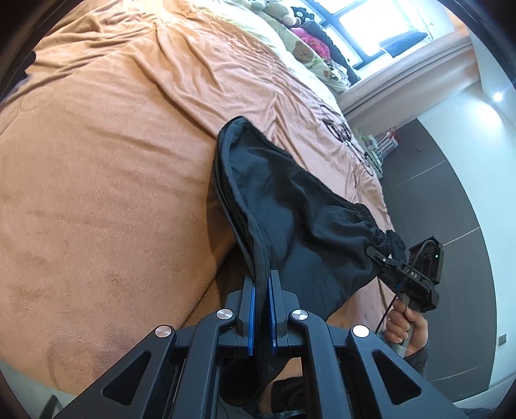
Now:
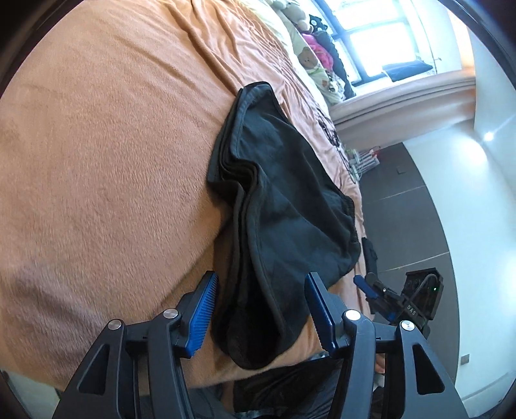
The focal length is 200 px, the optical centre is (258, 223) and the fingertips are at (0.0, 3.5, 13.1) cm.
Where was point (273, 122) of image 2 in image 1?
[258, 153]
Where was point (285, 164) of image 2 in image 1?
[275, 196]
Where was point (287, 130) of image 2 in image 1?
[273, 158]
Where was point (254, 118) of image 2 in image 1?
[239, 155]
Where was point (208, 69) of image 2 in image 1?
[183, 121]
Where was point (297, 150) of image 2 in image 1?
[286, 177]
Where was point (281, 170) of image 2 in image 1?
[271, 204]
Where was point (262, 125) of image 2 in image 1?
[248, 161]
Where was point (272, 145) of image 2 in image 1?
[258, 180]
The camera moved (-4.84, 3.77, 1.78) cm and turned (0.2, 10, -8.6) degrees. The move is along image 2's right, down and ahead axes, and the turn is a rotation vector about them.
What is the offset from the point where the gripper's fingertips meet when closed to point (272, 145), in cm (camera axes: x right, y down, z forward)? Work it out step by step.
Same point in image 1: (258, 180)
Lens distortion: small
With the camera's turn undone = (258, 180) rotated by (-0.2, -10, 8.6) degrees = (229, 178)
Parallax in x = 229 − 272 = -43 px
Pixels from centre = 229 − 258 = -29 px
Depth = (focal length × move right − pixels from centre × move ahead) / parallax = (200 × (-4.84) − (-29) × 1.78) / (-43) = (-968 − (-51.62)) / (-43) = -916.38 / (-43) = 21.3 cm
Right of the camera ≈ 1.5 cm
Down from the camera ≈ -8.8 cm
Offset = (right, down, depth) − fingertips = (1.5, -8.8, 21.3) − (0.0, 3.5, 13.1) = (1.5, -12.3, 8.2) cm
Would the fingertips close on that exact spot? no
